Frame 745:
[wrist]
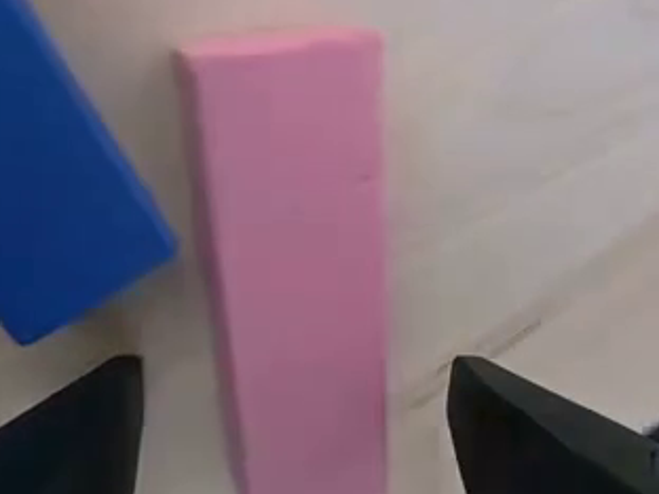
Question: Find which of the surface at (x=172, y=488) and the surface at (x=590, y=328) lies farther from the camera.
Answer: surface at (x=590, y=328)

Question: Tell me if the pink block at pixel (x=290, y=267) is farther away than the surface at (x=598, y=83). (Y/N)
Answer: N

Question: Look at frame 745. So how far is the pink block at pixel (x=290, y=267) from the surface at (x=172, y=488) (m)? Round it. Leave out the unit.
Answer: 0.05

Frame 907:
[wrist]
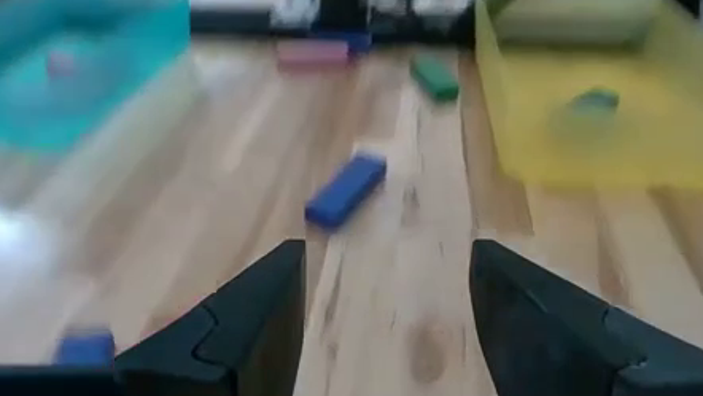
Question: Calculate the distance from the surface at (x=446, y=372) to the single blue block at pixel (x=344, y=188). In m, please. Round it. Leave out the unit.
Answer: 0.14

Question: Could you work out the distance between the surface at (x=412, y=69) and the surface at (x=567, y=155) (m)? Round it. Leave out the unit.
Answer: 0.21

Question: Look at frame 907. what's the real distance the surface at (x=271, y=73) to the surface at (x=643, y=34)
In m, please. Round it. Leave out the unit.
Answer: 0.39

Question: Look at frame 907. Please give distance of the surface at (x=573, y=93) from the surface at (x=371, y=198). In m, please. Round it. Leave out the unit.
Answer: 0.25

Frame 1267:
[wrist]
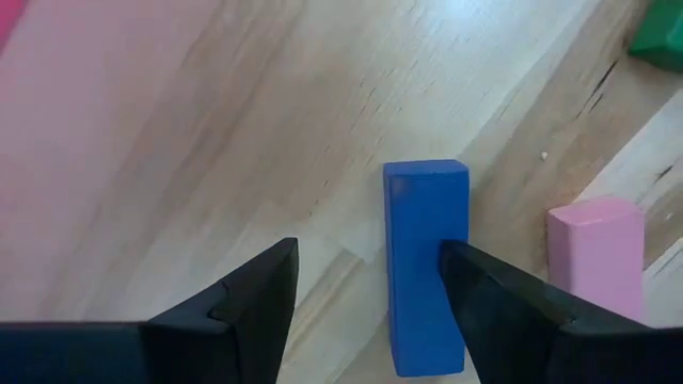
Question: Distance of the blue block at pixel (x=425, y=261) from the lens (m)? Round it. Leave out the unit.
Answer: 0.10

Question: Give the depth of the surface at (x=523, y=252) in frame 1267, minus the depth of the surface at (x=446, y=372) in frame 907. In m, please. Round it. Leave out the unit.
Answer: -0.14

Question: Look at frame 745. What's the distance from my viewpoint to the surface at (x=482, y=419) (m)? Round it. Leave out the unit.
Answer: 0.10

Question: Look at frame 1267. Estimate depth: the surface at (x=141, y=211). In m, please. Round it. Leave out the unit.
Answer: 0.11

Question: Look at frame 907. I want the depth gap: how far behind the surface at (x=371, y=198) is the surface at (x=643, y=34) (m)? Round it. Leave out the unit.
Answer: 0.16

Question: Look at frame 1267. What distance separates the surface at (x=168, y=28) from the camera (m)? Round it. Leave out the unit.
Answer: 0.10

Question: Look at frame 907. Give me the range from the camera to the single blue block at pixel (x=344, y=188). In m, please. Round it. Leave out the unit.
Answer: 0.35

